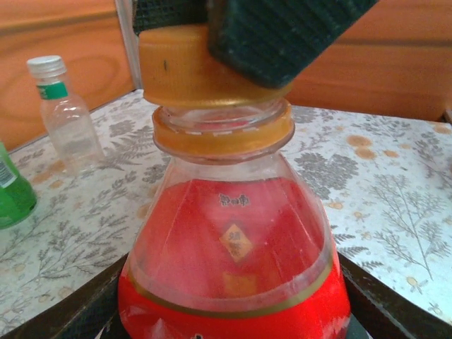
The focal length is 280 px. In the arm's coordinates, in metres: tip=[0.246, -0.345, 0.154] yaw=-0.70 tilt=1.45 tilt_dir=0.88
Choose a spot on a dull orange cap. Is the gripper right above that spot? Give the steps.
Dull orange cap: pixel (198, 85)
Where the gripper would land: (231, 263)
Offset right in the image ~ -0.002 m
Offset up in the image ~ -0.008 m, ignoring height (the point only appears above the landing spot because of the viewpoint)
Image right, in the arm's axes = (cos(yaw), sin(yaw)) = (cos(-0.70), sin(-0.70)) = (0.765, -0.644)
Image up, in the arm's axes = (-sin(yaw), cos(yaw)) = (0.644, 0.765)
Move = offset right * image right + offset up * image up = -0.002 * (0.765, -0.644) + (-0.008) * (0.644, 0.765) = (-0.007, -0.005) m
Goal = tip + move = (0.246, -0.345) + (-0.007, -0.005) = (0.239, -0.350) m
Distance to move = sqrt((-0.007)**2 + (-0.005)**2) = 0.009 m
Lined up (within 0.02 m)? 0.009 < 0.02, so yes
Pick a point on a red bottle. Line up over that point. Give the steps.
Red bottle: pixel (233, 259)
Where the gripper would land: (231, 263)
Offset right in the image ~ 0.002 m
Offset up in the image ~ -0.021 m
Image right, in the arm's axes = (cos(yaw), sin(yaw)) = (cos(-0.70), sin(-0.70)) = (0.765, -0.644)
Image up, in the arm's axes = (-sin(yaw), cos(yaw)) = (0.644, 0.765)
Move = offset right * image right + offset up * image up = 0.002 * (0.765, -0.644) + (-0.021) * (0.644, 0.765) = (-0.012, -0.017) m
Goal = tip + move = (0.246, -0.345) + (-0.012, -0.017) = (0.234, -0.362) m
Distance to move = sqrt((-0.012)**2 + (-0.017)**2) = 0.021 m
Lined up before moving (within 0.02 m)? 0.021 >= 0.02, so no
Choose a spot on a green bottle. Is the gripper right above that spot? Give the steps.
Green bottle: pixel (18, 197)
Where the gripper would land: (231, 263)
Offset right in the image ~ -0.259 m
Offset up in the image ~ 0.188 m
Image right, in the arm's axes = (cos(yaw), sin(yaw)) = (cos(-0.70), sin(-0.70)) = (0.765, -0.644)
Image up, in the arm's axes = (-sin(yaw), cos(yaw)) = (0.644, 0.765)
Move = offset right * image right + offset up * image up = -0.259 * (0.765, -0.644) + 0.188 * (0.644, 0.765) = (-0.077, 0.311) m
Goal = tip + move = (0.246, -0.345) + (-0.077, 0.311) = (0.169, -0.034) m
Distance to move = sqrt((-0.077)**2 + 0.311**2) = 0.320 m
Lined up (within 0.02 m)? 0.320 >= 0.02, so no
